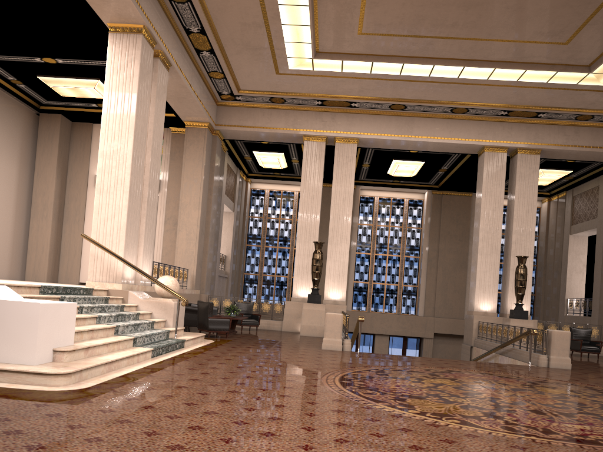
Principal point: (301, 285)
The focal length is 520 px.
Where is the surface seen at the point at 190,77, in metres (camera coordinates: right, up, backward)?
(-2.93, 5.50, -13.70)

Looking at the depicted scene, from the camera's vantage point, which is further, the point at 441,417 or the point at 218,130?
the point at 218,130

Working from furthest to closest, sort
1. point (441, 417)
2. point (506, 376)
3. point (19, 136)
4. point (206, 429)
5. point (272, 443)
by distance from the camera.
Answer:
point (19, 136) → point (506, 376) → point (441, 417) → point (206, 429) → point (272, 443)

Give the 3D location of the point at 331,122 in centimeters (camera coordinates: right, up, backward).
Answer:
(95, 524, -1664)

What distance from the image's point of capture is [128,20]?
10.4m

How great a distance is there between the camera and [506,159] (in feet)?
54.1

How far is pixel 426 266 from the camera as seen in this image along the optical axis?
76.2ft

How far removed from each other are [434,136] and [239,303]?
8089mm

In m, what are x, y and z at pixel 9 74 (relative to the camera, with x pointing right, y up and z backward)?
(-7.88, 5.69, -13.98)

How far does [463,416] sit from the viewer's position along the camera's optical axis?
530 centimetres

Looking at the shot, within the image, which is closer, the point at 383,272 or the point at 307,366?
the point at 307,366

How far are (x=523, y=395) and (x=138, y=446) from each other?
5.39 meters

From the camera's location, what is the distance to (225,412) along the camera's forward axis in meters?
4.63

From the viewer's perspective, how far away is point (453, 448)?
402 cm

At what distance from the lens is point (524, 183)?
1644 cm

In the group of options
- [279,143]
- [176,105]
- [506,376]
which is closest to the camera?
[506,376]

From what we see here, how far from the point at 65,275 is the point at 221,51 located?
29.1 feet

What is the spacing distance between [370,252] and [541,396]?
56.3 feet

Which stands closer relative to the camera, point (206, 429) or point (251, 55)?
point (206, 429)

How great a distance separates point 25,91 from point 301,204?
878cm

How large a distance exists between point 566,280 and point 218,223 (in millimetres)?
14038

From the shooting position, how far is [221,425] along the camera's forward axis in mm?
4166

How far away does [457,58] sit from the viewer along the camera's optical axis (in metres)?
13.1
